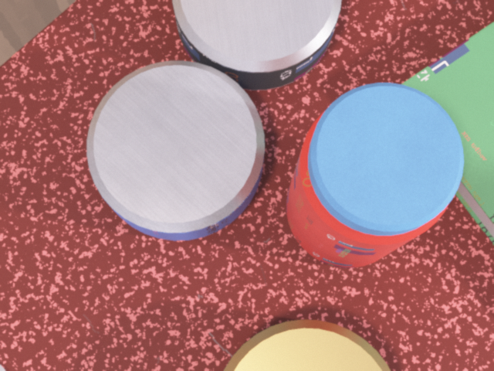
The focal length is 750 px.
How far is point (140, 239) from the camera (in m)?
0.378
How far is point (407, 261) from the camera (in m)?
0.377
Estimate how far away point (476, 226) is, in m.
0.381
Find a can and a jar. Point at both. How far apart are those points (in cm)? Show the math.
Can: at (177, 150), depth ≈ 35.2 cm
Jar: at (373, 174), depth ≈ 27.0 cm
Offset in the image plane ≈ 7.9 cm
Depth offset = 35.2 - 27.0 = 8.2 cm
Straight-line distance = √(offset in the image plane² + depth offset²) = √(7.9² + 8.2²) = 11.4 cm
